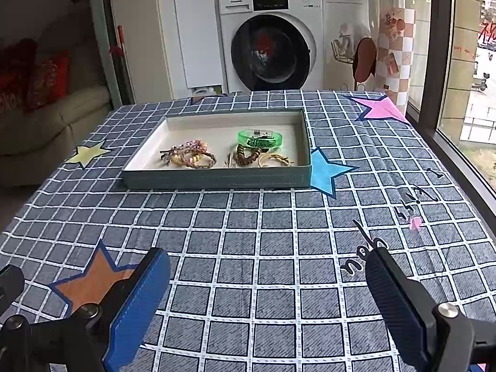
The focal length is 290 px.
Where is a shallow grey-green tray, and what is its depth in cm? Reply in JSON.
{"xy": [145, 171], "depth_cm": 40.2}
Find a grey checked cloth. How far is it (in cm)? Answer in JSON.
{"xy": [267, 355], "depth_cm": 21.5}
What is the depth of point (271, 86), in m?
1.593
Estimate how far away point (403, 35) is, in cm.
104.2
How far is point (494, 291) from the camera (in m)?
0.224
